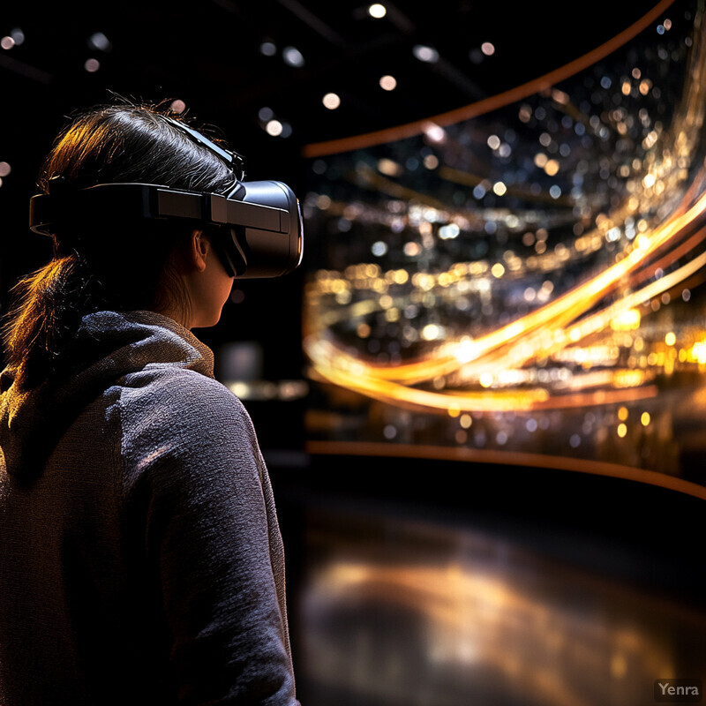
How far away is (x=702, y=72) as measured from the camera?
3305mm

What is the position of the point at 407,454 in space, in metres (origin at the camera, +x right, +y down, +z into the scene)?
(0.52, 0.98, 6.05)

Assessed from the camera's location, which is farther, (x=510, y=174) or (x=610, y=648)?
(x=510, y=174)

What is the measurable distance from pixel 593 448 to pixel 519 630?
2171mm

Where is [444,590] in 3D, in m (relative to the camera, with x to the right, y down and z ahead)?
(0.47, 1.23, 3.24)

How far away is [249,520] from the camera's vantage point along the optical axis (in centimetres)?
50

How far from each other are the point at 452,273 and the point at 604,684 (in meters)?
3.98

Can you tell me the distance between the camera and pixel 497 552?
156 inches

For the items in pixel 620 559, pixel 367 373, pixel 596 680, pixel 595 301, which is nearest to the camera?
pixel 596 680

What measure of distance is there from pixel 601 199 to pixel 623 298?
0.79 m

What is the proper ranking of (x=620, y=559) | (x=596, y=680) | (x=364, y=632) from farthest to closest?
(x=620, y=559) → (x=364, y=632) → (x=596, y=680)

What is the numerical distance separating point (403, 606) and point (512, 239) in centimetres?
338

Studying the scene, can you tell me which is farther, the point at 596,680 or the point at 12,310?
the point at 596,680

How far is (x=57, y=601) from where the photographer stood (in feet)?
1.76

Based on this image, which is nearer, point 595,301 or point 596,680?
point 596,680

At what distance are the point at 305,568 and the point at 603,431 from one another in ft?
7.68

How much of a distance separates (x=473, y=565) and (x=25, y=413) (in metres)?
3.49

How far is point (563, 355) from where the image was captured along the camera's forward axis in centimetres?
483

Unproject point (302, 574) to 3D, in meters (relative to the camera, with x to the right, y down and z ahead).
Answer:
(-0.28, 1.23, 3.46)

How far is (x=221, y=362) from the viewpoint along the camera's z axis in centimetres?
754

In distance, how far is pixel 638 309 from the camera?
4.05 metres

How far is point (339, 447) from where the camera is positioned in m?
6.46

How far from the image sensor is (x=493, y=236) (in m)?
5.46
